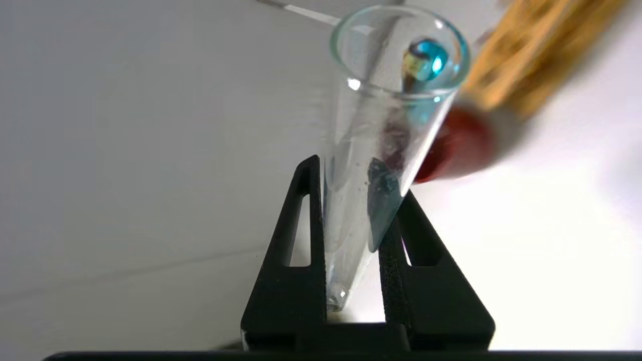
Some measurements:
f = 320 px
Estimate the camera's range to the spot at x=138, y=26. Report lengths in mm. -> 295 mm
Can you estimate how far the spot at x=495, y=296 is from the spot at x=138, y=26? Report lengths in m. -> 0.439 m
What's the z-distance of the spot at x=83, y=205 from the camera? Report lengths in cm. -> 38.9 cm
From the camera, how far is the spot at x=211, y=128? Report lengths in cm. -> 40.8 cm
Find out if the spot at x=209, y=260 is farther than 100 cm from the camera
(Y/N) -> N
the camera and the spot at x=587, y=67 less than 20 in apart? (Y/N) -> Y
